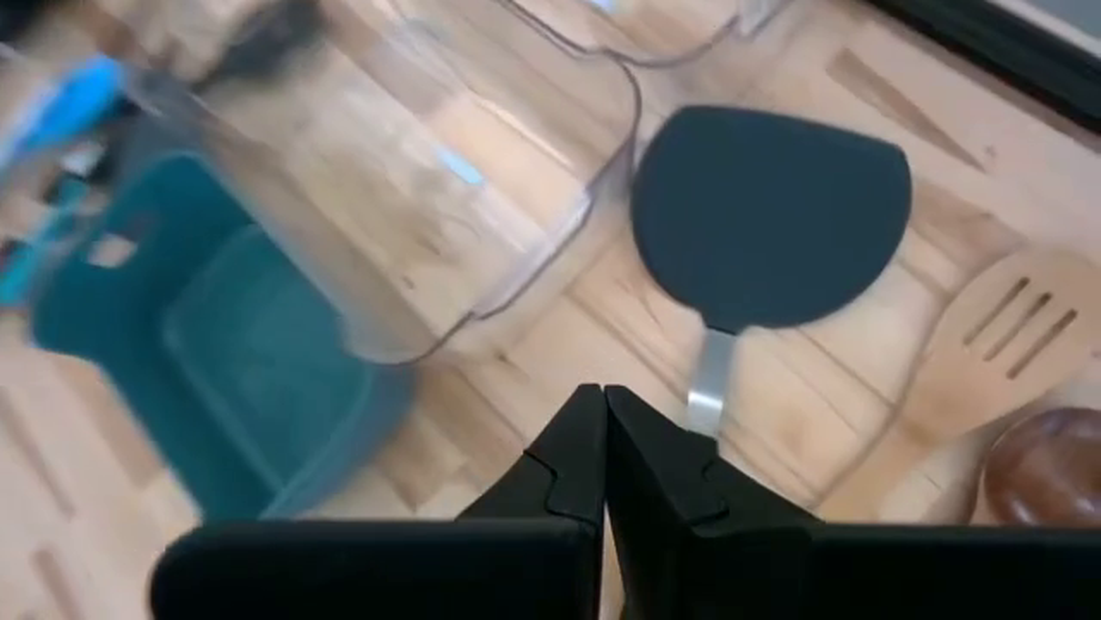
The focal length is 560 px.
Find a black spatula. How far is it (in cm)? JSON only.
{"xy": [769, 212], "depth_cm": 30.7}
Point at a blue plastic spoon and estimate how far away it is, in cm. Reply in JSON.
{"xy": [61, 93], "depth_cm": 42.8}
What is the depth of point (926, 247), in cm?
29.6
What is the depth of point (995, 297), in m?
0.284
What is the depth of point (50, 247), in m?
0.395
